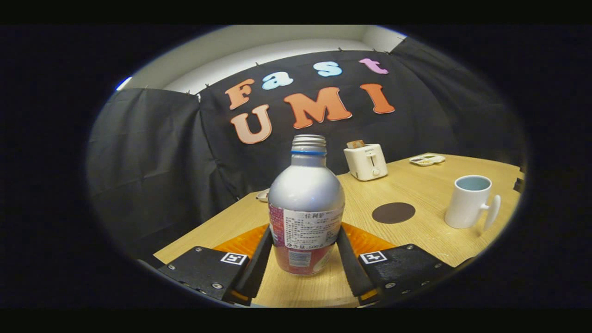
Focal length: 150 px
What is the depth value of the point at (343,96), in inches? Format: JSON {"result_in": 34.5}
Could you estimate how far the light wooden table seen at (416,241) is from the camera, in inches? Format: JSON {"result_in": 6.4}
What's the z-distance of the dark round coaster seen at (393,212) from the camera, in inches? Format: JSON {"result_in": 11.4}
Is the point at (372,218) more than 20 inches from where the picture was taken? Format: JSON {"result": false}
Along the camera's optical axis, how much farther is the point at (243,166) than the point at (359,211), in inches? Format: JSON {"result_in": 28.6}
